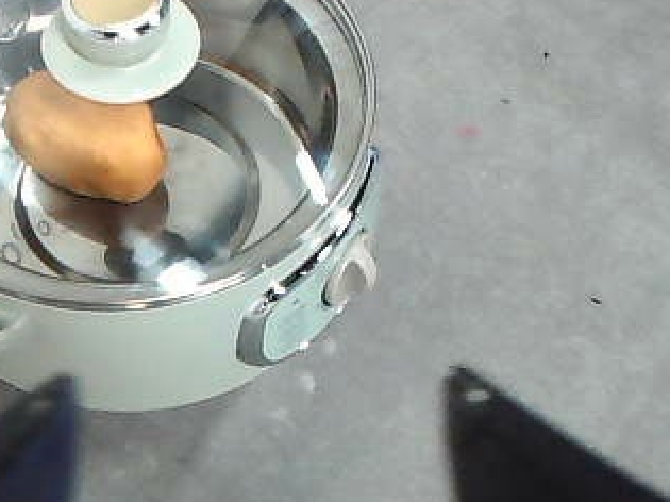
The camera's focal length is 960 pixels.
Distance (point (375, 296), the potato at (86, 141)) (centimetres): 19.1
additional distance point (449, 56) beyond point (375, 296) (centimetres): 9.3
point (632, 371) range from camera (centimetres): 55.1
